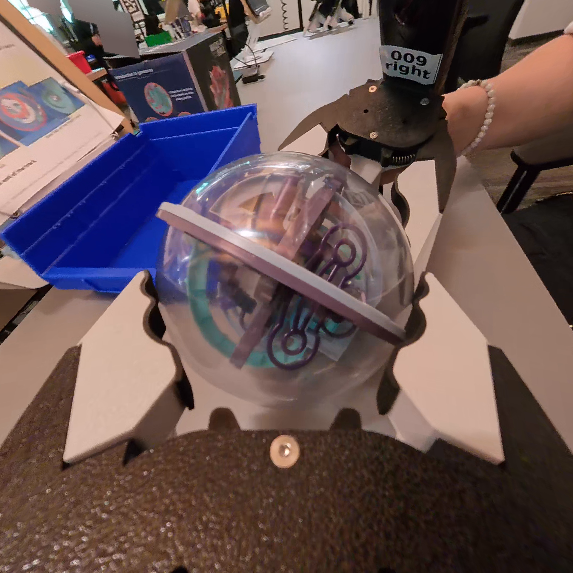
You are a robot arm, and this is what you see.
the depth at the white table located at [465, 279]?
The white table located at [465, 279] sits about 231 mm away.
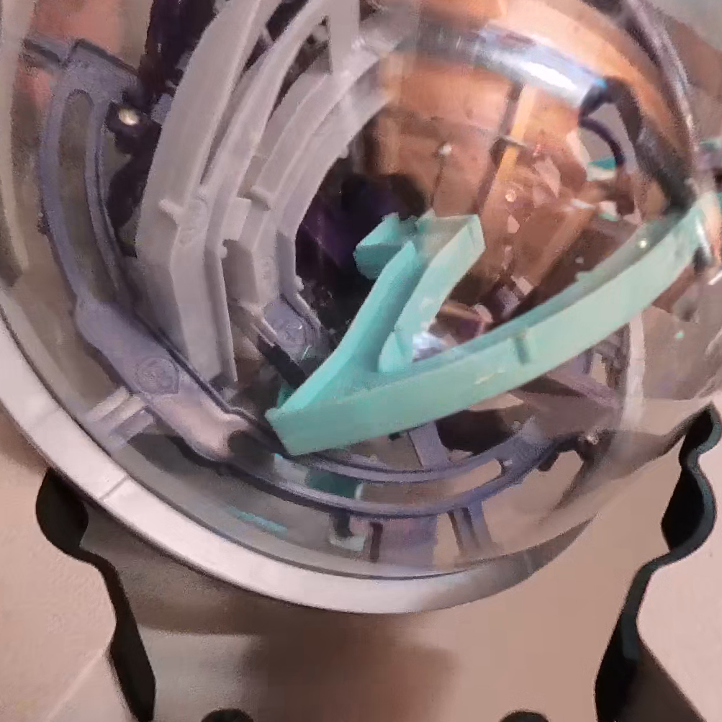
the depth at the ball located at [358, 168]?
The ball located at [358, 168] sits about 79 mm away.
